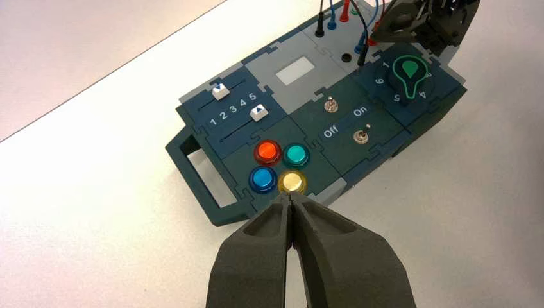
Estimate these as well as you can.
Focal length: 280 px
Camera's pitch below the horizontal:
68 degrees
